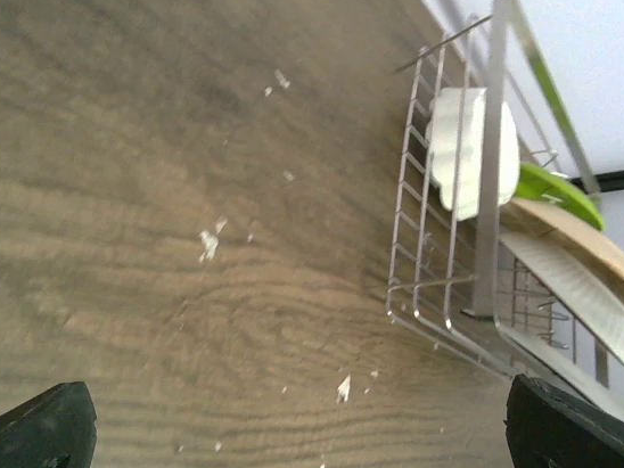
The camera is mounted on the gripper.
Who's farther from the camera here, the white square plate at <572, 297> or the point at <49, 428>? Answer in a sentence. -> The white square plate at <572, 297> lies farther out.
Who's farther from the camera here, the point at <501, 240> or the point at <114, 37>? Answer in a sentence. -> The point at <501, 240> lies farther out.
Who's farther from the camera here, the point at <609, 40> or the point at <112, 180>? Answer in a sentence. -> The point at <609, 40> lies farther out.
